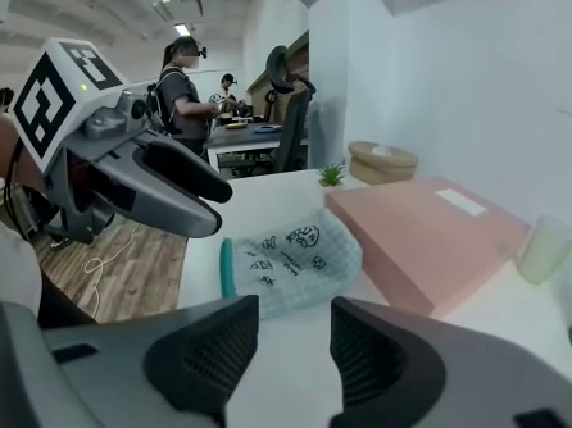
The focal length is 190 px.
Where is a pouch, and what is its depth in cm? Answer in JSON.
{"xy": [294, 255], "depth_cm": 25.0}
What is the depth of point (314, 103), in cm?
89.2
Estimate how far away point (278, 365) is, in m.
0.152
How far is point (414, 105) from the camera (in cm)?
55.7
